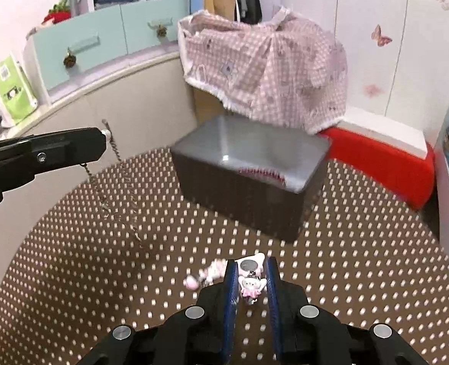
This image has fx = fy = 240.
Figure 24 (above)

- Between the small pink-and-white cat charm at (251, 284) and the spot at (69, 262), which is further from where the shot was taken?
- The spot at (69, 262)
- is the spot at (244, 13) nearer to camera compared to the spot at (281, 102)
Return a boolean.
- False
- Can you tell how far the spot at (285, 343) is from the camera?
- Approx. 5.9 cm
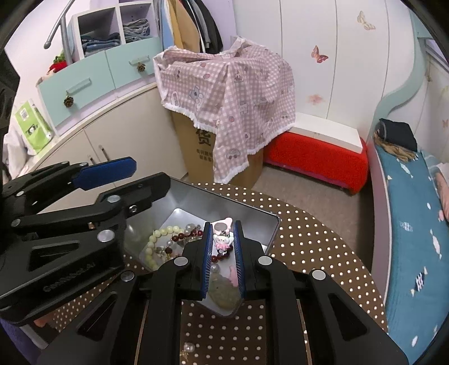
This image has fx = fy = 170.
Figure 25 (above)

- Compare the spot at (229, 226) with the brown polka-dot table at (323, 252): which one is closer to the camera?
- The spot at (229, 226)
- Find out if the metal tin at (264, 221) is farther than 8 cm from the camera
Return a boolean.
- True
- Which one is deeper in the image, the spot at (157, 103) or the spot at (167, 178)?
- The spot at (157, 103)
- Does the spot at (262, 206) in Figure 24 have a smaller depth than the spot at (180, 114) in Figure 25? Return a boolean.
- True
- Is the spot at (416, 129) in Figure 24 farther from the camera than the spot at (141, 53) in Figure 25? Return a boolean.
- True
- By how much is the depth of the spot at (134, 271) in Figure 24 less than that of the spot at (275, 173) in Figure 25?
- 110.1 cm
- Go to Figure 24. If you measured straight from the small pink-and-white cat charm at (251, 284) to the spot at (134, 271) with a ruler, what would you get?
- Approx. 14.7 cm
